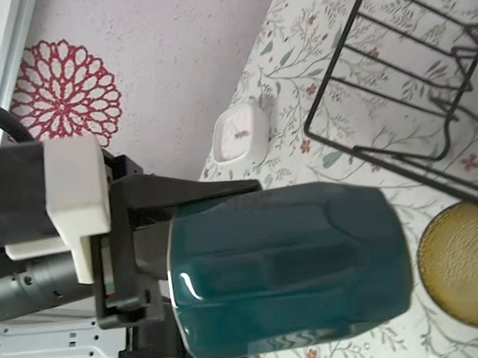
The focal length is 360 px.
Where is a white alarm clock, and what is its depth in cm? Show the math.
Location: (239, 134)
Endpoints: (240, 104), (240, 168)
Apparent size = 168 − 104 = 64 px
Actual size ≈ 10.1 cm
Distance = focal length × actual size ÷ apparent size = 360 × 10.1 ÷ 64 = 56.8 cm
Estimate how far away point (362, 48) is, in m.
0.426
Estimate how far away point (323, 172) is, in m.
0.439
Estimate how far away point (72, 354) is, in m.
0.439
